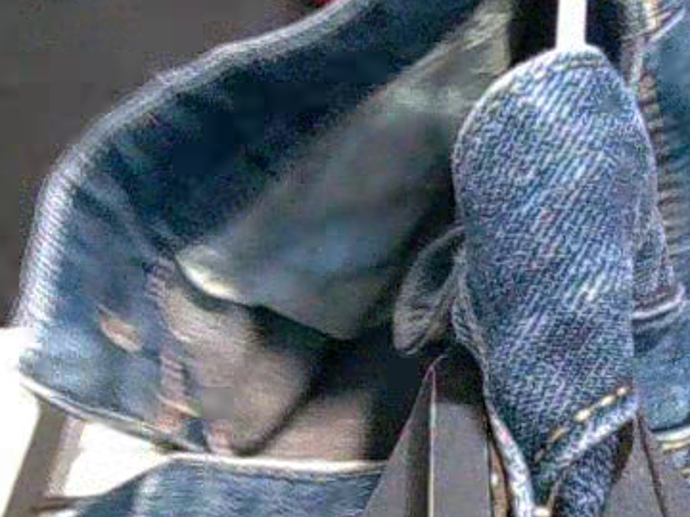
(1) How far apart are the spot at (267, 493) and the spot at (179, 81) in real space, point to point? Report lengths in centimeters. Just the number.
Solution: 7.2
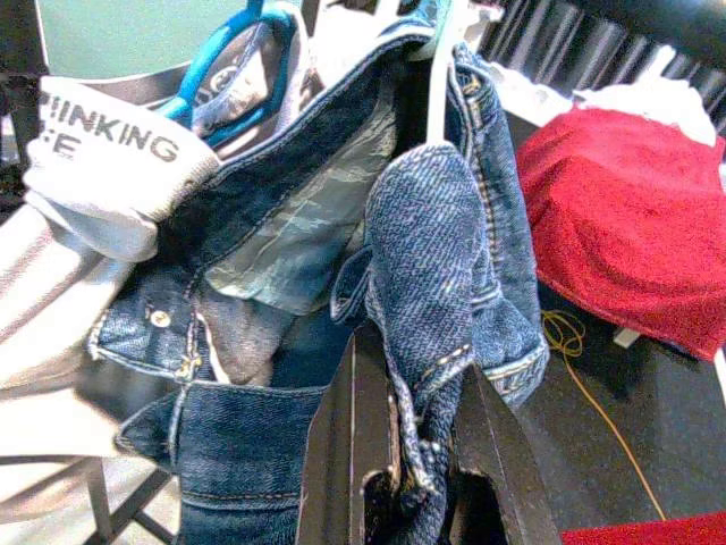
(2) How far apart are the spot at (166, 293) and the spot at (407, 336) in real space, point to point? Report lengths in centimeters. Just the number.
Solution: 10.3
